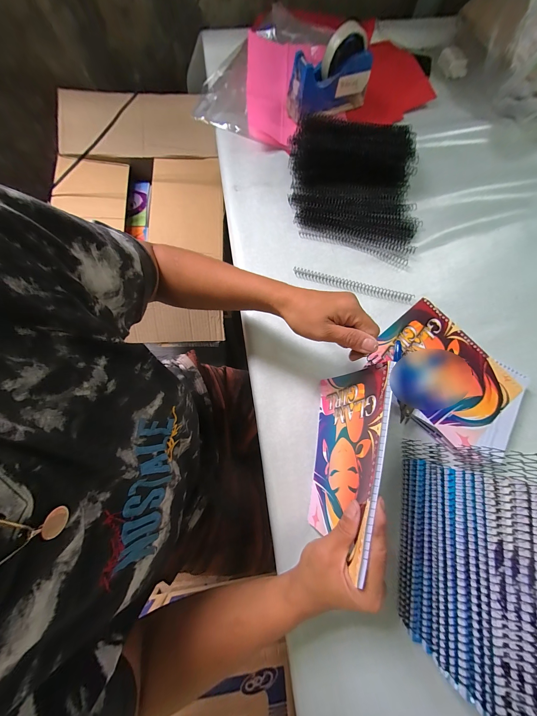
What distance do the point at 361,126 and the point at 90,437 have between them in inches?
23.80

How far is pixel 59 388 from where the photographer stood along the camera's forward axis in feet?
0.537

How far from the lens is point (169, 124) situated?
0.646m

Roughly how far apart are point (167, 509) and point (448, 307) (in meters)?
0.526

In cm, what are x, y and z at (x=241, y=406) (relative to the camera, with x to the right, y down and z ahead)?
(-5.4, 9.8, 49.2)

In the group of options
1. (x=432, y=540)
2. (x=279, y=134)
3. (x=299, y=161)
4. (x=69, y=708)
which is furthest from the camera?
(x=279, y=134)

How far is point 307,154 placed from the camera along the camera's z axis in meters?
0.439

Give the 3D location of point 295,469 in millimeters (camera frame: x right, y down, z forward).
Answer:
(39, 161, 353)

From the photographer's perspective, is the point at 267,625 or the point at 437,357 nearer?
the point at 267,625

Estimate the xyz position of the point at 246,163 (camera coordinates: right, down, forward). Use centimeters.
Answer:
(-4.7, -40.5, 51.0)

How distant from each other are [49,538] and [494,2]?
3.679 feet

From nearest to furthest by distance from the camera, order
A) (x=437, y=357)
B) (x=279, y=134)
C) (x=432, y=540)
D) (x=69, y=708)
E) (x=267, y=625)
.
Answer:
(x=69, y=708) → (x=267, y=625) → (x=432, y=540) → (x=437, y=357) → (x=279, y=134)

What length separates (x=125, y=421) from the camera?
0.214 metres

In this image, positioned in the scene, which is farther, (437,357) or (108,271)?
(437,357)

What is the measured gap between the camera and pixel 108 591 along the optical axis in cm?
19.7

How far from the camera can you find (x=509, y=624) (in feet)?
0.669

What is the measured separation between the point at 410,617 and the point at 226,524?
279mm

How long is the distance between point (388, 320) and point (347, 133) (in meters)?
0.332

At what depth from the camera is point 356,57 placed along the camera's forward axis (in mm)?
468

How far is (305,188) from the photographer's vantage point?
1.584ft

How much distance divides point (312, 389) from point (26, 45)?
1.143 meters

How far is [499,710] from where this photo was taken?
199 mm

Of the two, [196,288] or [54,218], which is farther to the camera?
[196,288]
